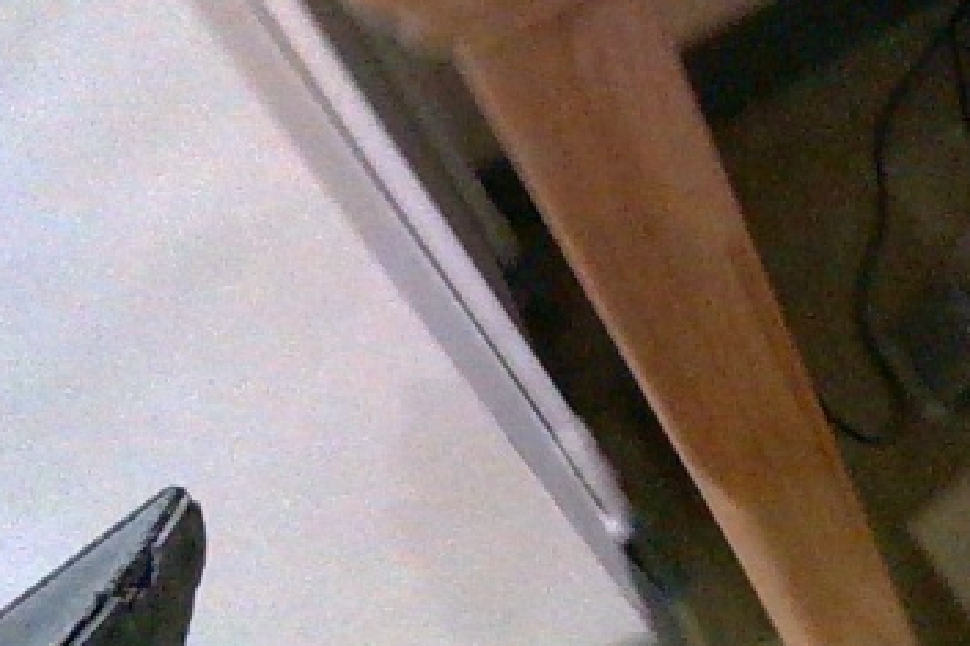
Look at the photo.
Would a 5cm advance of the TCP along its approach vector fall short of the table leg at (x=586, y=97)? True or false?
true

